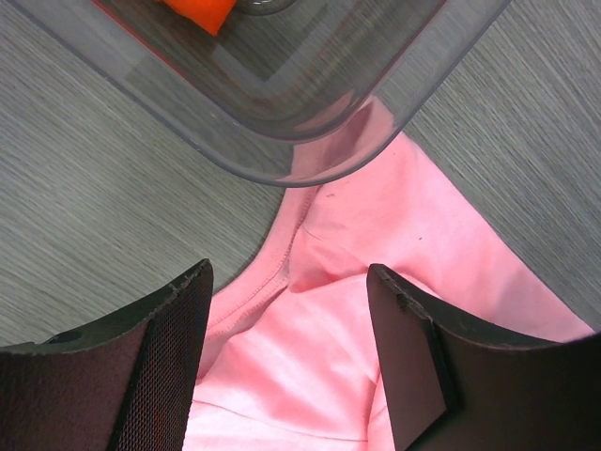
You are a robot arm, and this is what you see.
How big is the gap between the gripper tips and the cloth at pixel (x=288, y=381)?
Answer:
Distance is 98 mm.
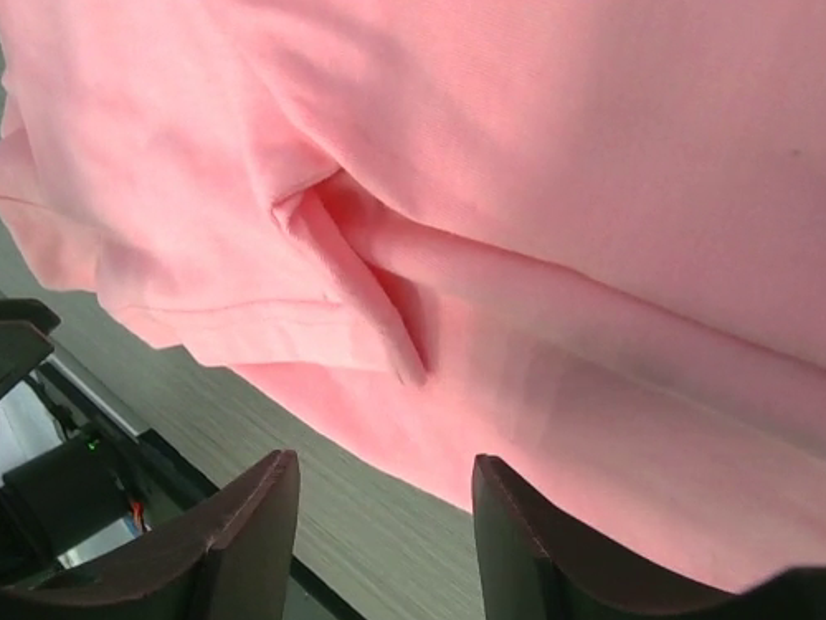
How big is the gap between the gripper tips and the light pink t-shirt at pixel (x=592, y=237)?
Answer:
Distance is 67 mm.
